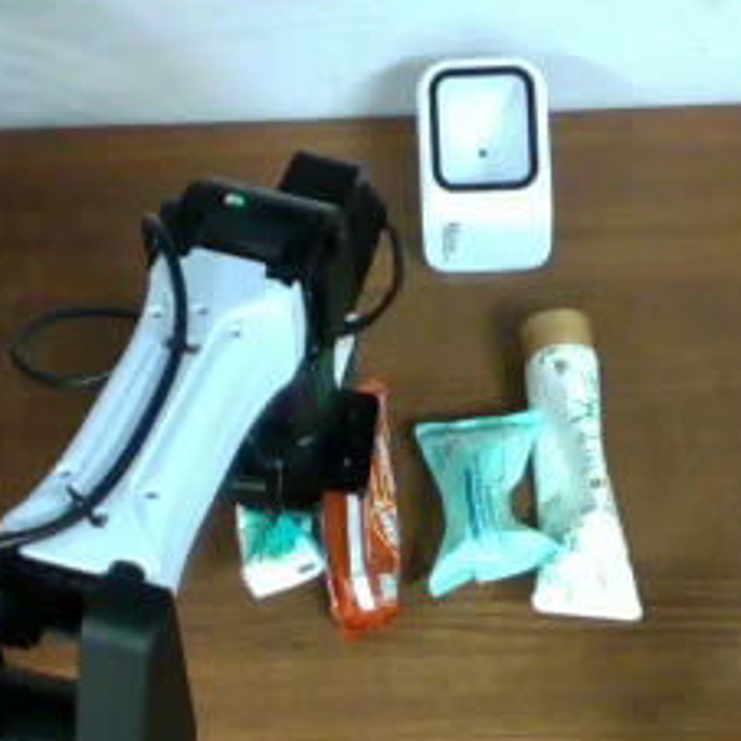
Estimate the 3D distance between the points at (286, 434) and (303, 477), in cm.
4.3
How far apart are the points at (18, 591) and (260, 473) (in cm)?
26.4
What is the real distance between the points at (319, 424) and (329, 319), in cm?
10.5
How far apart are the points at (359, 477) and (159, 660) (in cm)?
30.0
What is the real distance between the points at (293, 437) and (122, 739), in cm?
27.5
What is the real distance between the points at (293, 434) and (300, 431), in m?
0.004
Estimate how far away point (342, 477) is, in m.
0.814
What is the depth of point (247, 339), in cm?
61.5
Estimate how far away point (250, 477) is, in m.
0.808
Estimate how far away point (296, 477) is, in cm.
81.1
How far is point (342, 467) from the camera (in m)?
0.816
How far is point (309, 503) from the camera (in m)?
0.828
